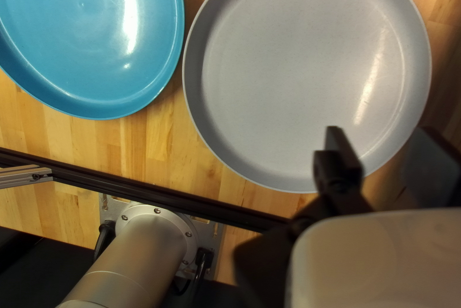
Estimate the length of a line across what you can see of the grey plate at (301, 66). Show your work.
Physical size: about 24.9 cm
Edge pixels: (185, 96), (427, 96)
Apparent size = 427 - 185 = 242 px
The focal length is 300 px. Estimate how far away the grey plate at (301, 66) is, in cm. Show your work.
Distance = focal length * physical size / apparent size = 300 * 24.9 / 242 = 30.9 cm
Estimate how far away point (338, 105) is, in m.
0.335
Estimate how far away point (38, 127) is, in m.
0.411
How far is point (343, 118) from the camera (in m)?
0.340
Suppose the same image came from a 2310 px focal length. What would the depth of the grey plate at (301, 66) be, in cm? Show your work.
Distance = focal length * physical size / apparent size = 2310 * 24.9 / 242 = 237.7 cm
